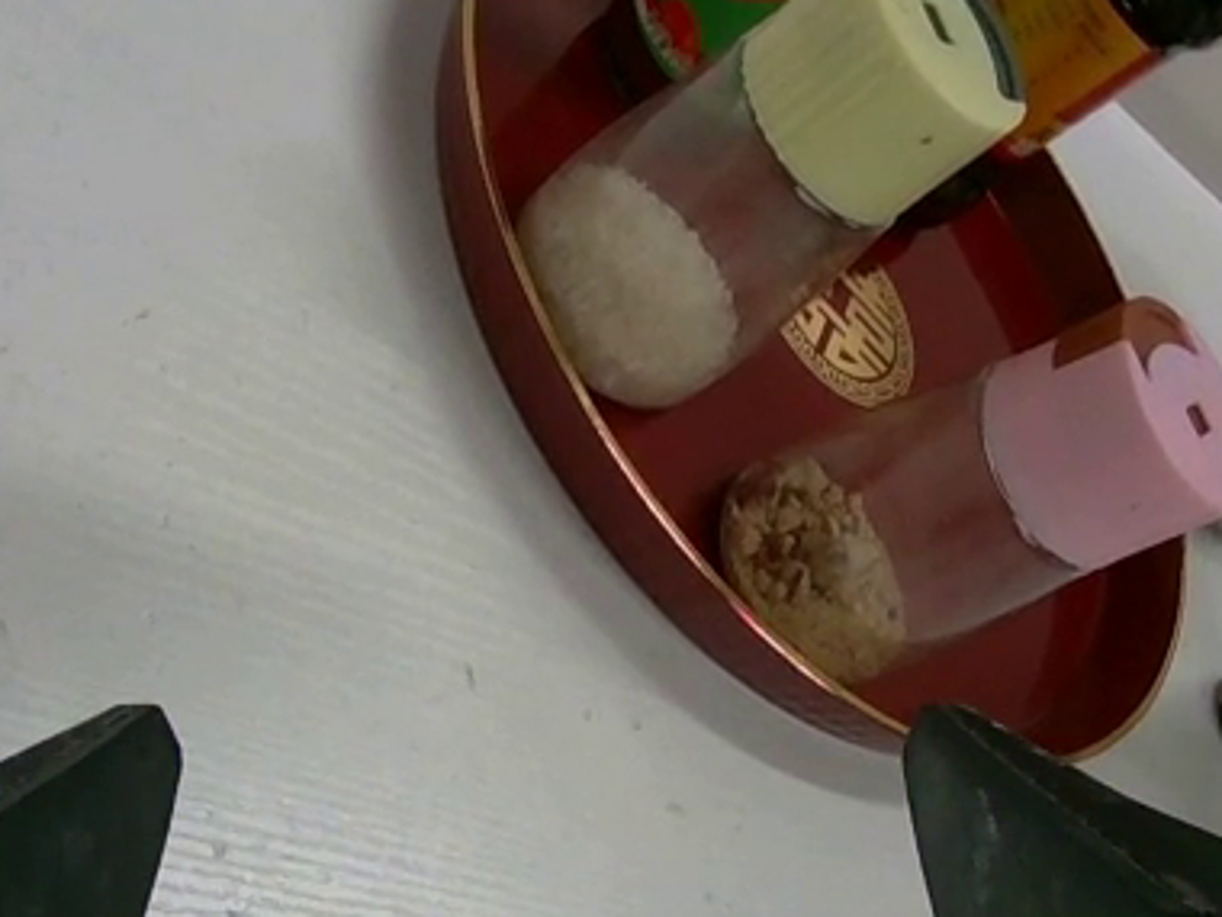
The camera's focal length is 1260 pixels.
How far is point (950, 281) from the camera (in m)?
0.440
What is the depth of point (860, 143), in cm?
23.6
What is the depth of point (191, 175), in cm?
25.4
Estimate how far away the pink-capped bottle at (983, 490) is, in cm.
27.8
